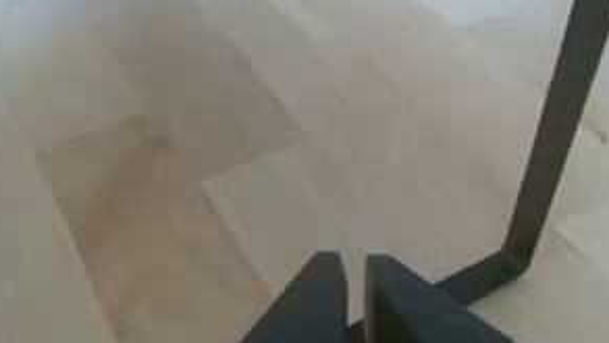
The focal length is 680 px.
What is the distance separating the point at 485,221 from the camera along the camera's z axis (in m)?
0.239

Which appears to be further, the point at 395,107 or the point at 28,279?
the point at 395,107

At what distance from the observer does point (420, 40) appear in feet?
1.041

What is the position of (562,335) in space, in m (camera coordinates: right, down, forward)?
(0.078, 0.050, 0.206)

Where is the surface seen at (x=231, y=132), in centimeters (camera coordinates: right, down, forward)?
(-2.9, -1.6, 27.2)

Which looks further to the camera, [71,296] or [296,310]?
[71,296]

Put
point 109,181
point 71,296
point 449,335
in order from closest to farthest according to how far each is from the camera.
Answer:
1. point 449,335
2. point 71,296
3. point 109,181

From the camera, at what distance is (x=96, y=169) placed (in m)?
0.257

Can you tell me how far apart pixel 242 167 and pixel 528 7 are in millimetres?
171

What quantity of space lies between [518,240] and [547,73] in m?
0.113

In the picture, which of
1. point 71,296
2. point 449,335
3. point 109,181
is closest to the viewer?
point 449,335

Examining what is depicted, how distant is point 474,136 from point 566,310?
83mm

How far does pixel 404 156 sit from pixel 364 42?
0.252ft

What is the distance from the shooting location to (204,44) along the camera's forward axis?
31.5cm

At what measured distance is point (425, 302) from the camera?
0.298 feet

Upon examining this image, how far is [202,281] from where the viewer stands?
8.68 inches

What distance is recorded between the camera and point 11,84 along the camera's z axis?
0.295 m

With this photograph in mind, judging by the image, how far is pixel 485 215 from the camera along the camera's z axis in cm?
24.1

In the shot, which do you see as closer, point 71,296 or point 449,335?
point 449,335

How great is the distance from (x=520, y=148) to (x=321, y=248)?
9.2 cm

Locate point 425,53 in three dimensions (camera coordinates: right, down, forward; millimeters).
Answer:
(54, -53, 310)

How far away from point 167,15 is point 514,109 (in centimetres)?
16.9

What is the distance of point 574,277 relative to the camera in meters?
0.222
